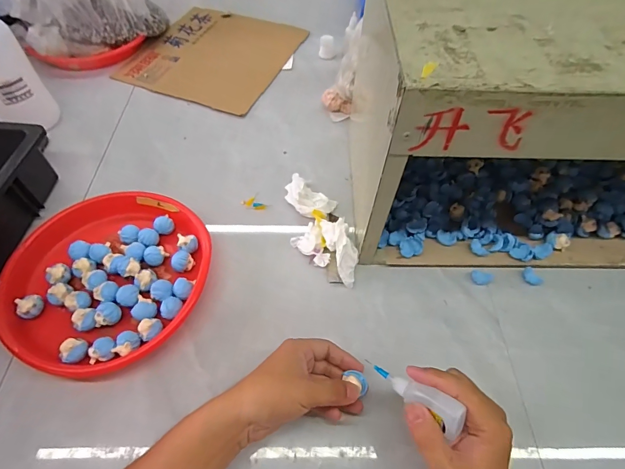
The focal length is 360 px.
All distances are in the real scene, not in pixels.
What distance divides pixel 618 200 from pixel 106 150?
2.706ft

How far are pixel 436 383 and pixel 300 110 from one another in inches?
21.40

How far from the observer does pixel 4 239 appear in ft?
1.567

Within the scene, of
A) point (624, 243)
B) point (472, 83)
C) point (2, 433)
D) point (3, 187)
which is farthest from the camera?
point (624, 243)

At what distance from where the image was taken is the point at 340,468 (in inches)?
14.79

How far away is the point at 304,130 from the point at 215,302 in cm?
35.8

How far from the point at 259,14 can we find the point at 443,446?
39.72 inches

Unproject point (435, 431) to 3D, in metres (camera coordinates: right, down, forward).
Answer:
(0.103, 0.165, 0.303)

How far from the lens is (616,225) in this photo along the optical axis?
516mm

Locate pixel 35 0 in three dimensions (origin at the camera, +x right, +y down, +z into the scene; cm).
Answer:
(-52.7, -44.6, 68.8)

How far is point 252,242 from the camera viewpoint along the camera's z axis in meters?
0.519

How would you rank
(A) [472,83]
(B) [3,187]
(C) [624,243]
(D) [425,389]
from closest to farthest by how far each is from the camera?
(A) [472,83]
(D) [425,389]
(B) [3,187]
(C) [624,243]

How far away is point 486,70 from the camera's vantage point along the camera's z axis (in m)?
0.297

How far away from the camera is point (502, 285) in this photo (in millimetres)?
497

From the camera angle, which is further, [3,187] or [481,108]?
[3,187]

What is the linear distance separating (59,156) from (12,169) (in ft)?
0.505

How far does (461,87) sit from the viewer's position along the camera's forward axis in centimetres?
28.5

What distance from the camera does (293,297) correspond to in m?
0.488

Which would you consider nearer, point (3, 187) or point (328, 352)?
point (328, 352)

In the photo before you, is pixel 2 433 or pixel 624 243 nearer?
pixel 2 433

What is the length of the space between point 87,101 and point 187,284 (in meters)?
0.474

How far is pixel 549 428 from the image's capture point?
0.394 metres

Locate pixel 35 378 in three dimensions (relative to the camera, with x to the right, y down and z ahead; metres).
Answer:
(-0.321, 0.167, 0.419)
